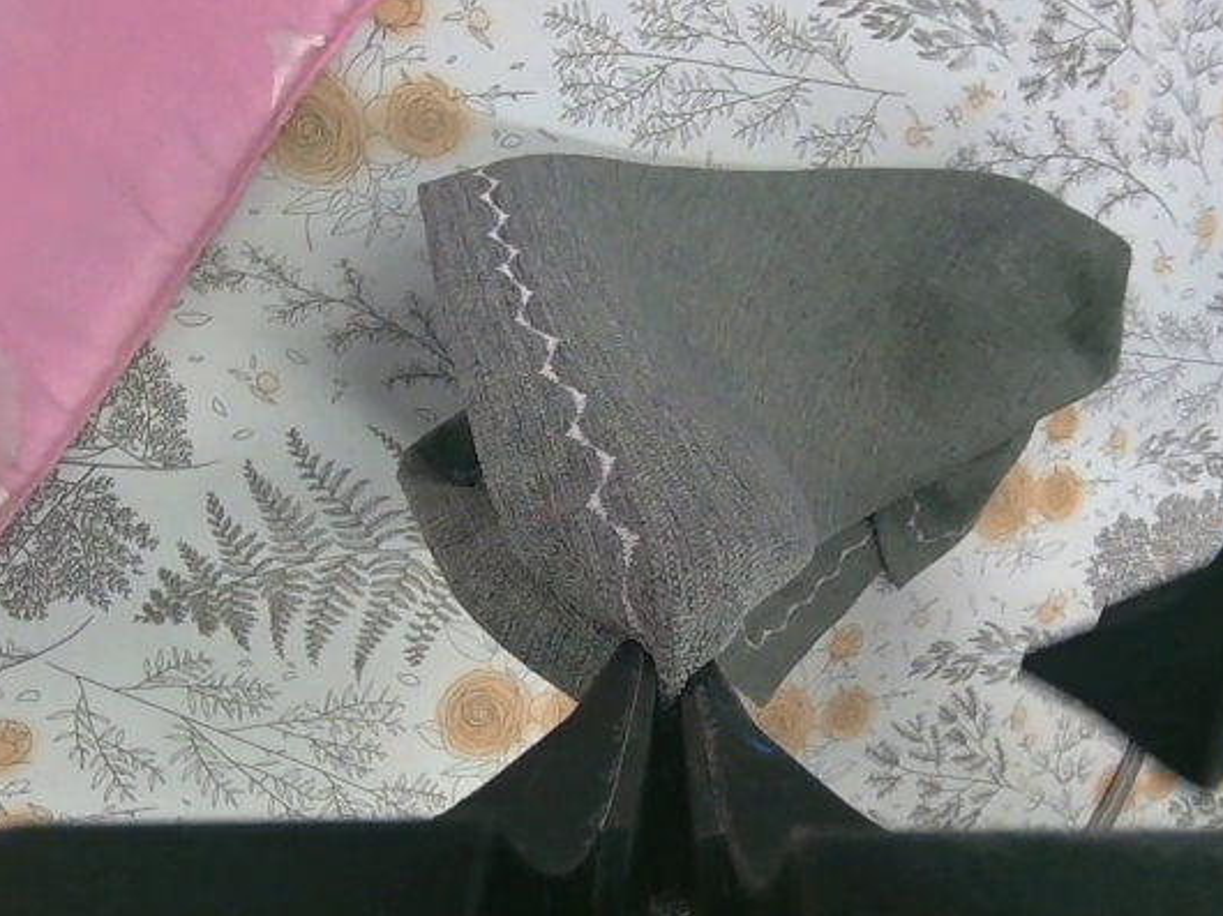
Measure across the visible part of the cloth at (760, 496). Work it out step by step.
Actual size ≈ 23.5 cm
Edges: (753, 693), (773, 174)
Size in pixels = √((773 - 753)² + (693 - 174)²) = 519 px
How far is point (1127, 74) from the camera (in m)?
0.464
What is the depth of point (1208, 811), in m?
0.607
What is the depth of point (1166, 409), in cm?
52.0
